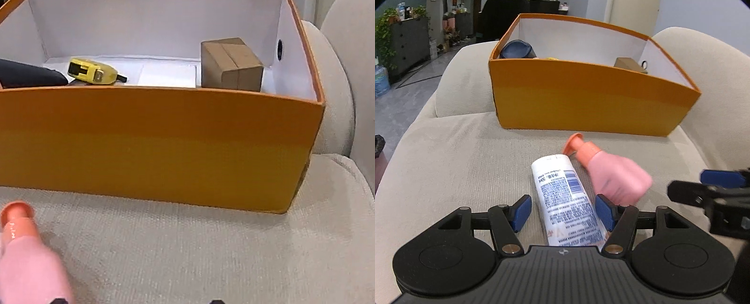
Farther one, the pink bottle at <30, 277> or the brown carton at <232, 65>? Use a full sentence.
Checking the pink bottle at <30, 277> against the brown carton at <232, 65>, the farther from the camera turns out to be the brown carton.
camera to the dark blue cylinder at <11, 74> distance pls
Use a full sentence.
Seen from the camera, the dark blue cylinder at <11, 74> lies at a depth of 29.5cm.
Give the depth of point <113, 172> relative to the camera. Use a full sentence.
From the lens, point <113, 172> is about 27.3cm away.
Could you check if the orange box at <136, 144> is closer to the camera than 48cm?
Yes
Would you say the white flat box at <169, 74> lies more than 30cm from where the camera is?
Yes
